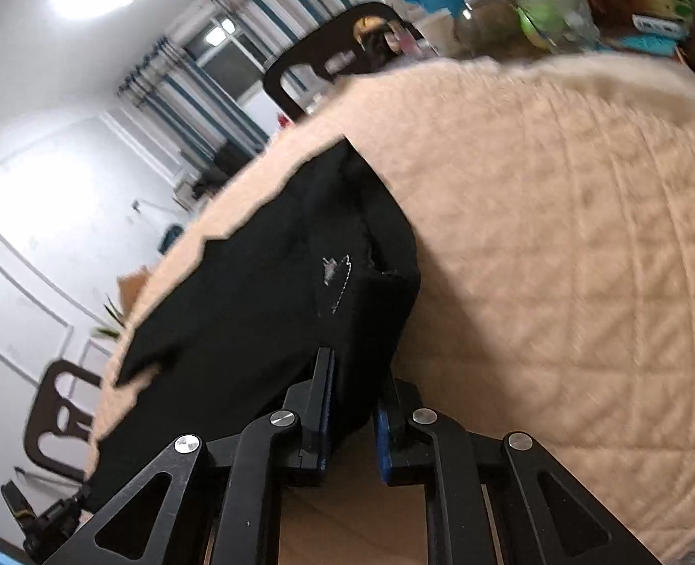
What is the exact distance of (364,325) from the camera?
0.288 feet

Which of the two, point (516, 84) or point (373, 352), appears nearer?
point (373, 352)

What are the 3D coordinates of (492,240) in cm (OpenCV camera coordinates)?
(8.5, -2.4, 16.9)

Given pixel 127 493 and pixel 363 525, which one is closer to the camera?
pixel 127 493

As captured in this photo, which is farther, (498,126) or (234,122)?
(234,122)

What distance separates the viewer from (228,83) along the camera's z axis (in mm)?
3473

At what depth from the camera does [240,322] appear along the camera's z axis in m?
0.275

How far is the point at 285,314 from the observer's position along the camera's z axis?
24.0 cm

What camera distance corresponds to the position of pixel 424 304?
177 mm

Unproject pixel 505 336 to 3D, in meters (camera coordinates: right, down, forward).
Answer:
(0.075, 0.026, 0.133)

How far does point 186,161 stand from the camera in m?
3.858

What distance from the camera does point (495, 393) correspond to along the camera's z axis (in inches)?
4.84

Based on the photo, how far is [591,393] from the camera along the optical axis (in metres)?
0.095

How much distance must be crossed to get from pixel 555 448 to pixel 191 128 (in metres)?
4.794

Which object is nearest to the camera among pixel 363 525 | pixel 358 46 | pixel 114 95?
pixel 363 525

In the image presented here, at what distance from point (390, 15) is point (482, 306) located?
2.666 ft

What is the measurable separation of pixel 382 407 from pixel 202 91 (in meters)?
4.668

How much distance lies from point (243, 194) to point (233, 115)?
400.3cm

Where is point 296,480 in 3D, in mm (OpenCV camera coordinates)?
(-13, 50, 66)

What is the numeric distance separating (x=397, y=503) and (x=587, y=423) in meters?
0.093

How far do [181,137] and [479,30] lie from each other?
4.585 metres

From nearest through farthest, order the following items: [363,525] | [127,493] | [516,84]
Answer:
[127,493] → [363,525] → [516,84]

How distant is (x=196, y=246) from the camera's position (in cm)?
59.9
